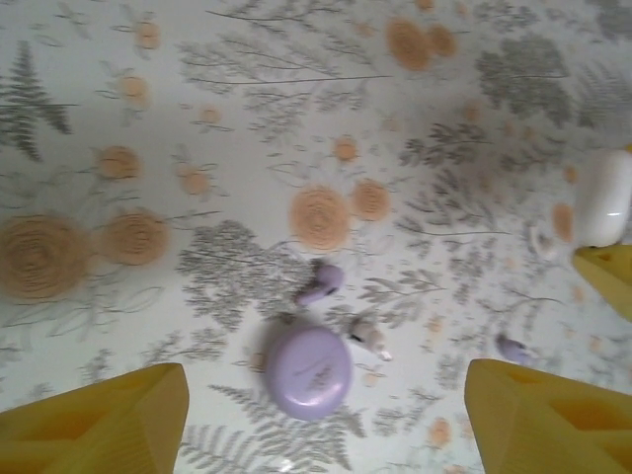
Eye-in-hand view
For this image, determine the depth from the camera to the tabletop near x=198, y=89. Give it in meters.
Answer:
0.22 m
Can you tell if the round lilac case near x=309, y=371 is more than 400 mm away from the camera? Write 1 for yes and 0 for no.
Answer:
0
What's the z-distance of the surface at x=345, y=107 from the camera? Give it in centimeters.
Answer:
27 cm
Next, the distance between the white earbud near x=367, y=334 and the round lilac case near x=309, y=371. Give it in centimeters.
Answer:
5 cm
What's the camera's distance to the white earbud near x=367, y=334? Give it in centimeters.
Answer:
23 cm
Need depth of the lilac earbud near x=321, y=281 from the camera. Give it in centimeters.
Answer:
23 cm
